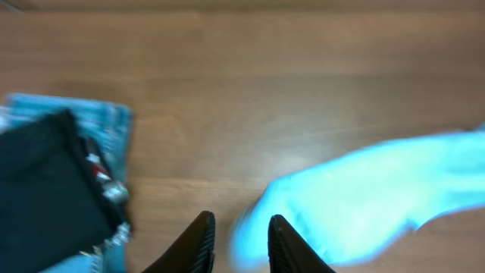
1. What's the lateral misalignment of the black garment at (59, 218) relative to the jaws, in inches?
From here, 9.6 inches left.
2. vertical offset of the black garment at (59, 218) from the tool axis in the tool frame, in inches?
Shift 6.6 inches down.
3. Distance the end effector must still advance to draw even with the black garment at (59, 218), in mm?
Approximately 171 millimetres.
